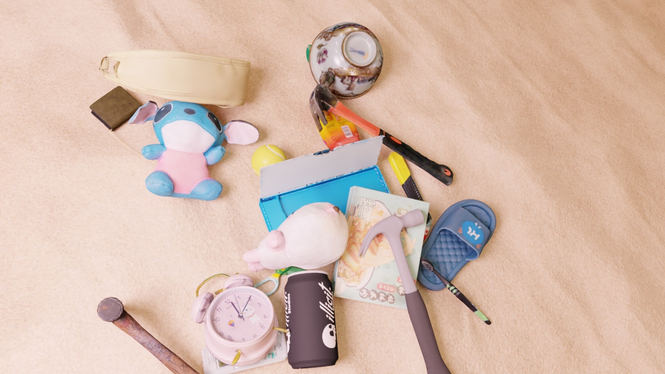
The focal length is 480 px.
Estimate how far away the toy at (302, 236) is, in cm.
78.3
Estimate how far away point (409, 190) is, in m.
0.94
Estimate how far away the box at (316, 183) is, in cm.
85.9
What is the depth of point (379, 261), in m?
0.82
